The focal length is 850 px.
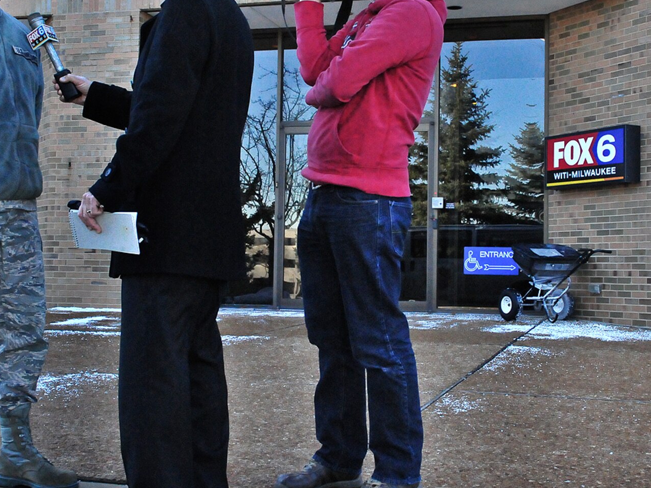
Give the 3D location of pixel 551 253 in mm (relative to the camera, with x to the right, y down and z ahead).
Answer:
(2528, 108, 9541)

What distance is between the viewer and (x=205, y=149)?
265 centimetres

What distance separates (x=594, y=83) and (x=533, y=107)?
100 cm

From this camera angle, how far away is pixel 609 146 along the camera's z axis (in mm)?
9674

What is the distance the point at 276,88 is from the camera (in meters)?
11.6

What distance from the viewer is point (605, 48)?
9.95m

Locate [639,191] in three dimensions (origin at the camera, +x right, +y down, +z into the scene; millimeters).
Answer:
(3500, -588, 9504)

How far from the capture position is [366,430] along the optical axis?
317cm

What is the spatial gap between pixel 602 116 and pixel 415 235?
9.09 feet

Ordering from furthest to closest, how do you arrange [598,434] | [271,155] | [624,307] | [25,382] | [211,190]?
[271,155], [624,307], [598,434], [25,382], [211,190]

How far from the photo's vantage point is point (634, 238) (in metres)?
9.57

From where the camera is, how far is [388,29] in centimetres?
285

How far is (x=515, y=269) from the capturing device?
10.8 meters

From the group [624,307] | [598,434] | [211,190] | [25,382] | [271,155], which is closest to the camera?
[211,190]

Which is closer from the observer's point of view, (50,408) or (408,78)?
(408,78)

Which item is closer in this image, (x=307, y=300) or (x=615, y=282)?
(x=307, y=300)

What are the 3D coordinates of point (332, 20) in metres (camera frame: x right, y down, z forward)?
(0.09, -2.90, 10.92)

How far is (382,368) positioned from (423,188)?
844cm

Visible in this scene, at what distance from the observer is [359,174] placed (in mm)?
2916

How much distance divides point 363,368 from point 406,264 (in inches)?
318

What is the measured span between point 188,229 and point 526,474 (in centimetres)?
163

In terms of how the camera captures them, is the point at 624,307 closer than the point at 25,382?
No

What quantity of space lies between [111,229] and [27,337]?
82 cm
